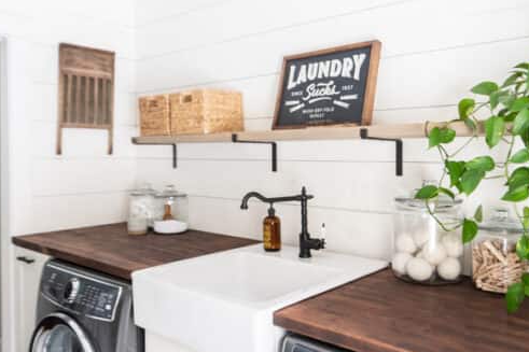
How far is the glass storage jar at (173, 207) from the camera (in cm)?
249.4
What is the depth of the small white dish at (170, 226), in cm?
238.9
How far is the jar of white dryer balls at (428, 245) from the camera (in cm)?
156.1
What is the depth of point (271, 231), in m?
1.948
